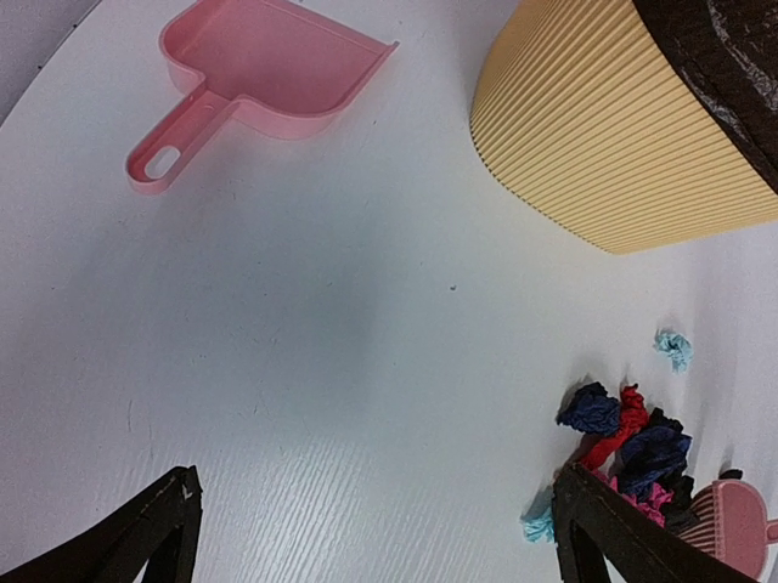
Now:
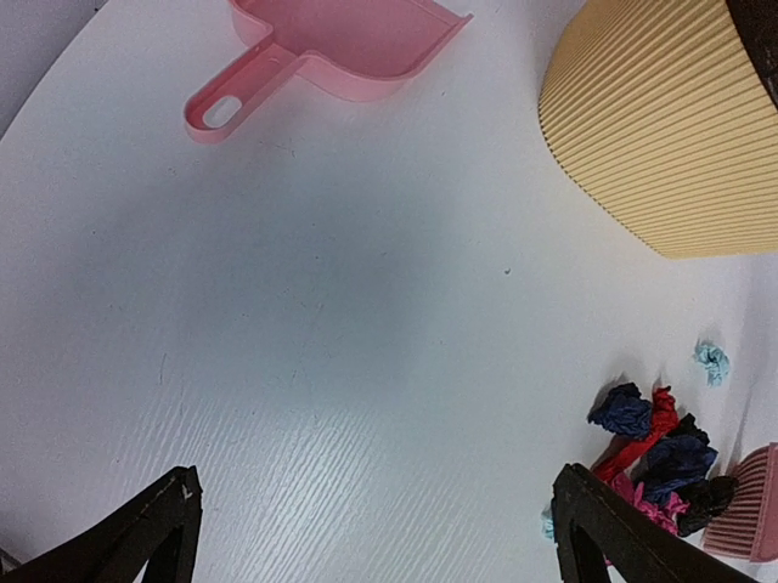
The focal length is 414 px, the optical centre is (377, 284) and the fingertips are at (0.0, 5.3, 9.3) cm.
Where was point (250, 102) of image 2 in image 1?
[188, 150]
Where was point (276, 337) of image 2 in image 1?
[234, 374]
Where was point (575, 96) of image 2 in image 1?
[504, 109]
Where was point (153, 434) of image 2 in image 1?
[128, 480]
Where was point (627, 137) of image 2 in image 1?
[558, 142]
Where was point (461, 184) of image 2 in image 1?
[400, 208]
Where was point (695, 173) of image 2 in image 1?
[630, 167]
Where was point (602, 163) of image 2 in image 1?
[537, 170]
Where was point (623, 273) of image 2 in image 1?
[572, 276]
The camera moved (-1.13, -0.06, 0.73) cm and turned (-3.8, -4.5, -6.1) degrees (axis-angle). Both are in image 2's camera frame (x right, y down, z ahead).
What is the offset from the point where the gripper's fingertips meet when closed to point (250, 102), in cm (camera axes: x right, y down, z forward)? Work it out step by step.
Same point in image 1: (188, 150)
Lens distortion: too large to triangulate
Depth by eye: about 18.0 cm
Right of the camera: about -6.1 cm
Down from the camera: about -8.8 cm
From the fingertips = (right, down, depth) - fingertips = (-6.1, -8.8, 18.0) - (0.0, 5.3, 9.3) = (-6.1, -14.1, 8.7) cm
Between the fingers? no
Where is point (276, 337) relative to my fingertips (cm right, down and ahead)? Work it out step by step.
Same point in image 1: (234, 374)
Lens distortion: too large to triangulate
Depth by eye: about 21.6 cm
Right of the camera = (x - centre x) * depth / focal length = (276 - 377) * 21.6 / 414 = -5.3 cm
Down from the camera = (y - centre y) * depth / focal length = (337 - 284) * 21.6 / 414 = 2.8 cm
From the fingertips = (right, down, depth) - fingertips = (-5.3, 2.8, 21.6) - (0.0, 5.3, 9.3) = (-5.3, -2.5, 12.3) cm
Between the fingers? no
